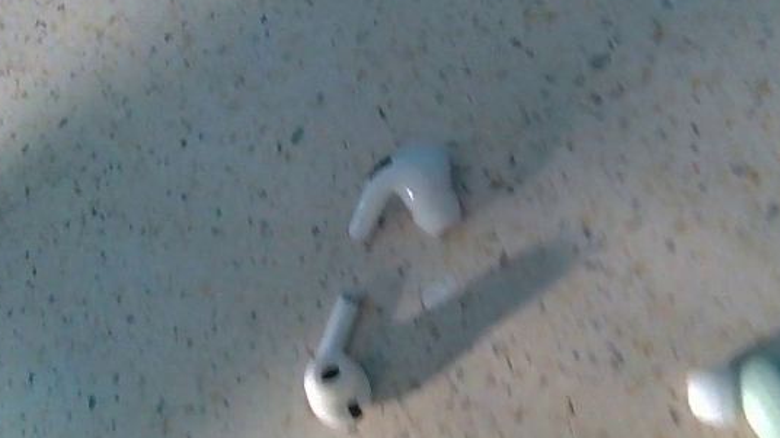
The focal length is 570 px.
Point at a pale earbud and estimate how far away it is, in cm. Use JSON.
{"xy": [416, 173], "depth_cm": 13.7}
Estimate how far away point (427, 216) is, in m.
0.142
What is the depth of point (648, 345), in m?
0.129
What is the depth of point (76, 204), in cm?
18.9
